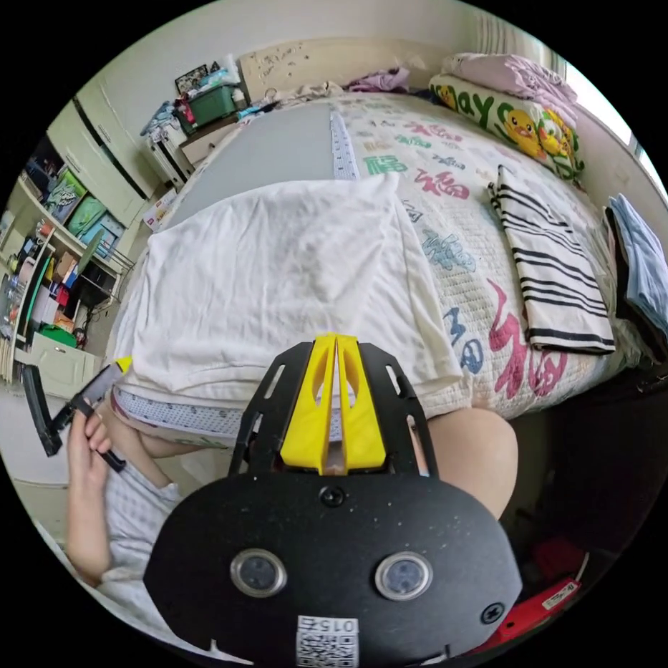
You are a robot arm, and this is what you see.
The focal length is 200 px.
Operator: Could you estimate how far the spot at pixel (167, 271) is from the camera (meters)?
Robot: Maybe 0.304m.
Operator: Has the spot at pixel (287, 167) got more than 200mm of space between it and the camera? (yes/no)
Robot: yes
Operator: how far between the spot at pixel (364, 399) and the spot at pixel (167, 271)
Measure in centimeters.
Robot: Estimated: 43.1cm.
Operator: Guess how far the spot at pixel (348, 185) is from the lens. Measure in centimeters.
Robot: About 27.7cm from the camera.
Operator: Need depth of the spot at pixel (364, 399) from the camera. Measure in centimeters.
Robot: Approximately 7.7cm.
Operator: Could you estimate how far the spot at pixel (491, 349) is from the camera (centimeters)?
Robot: It's roughly 22.5cm from the lens.
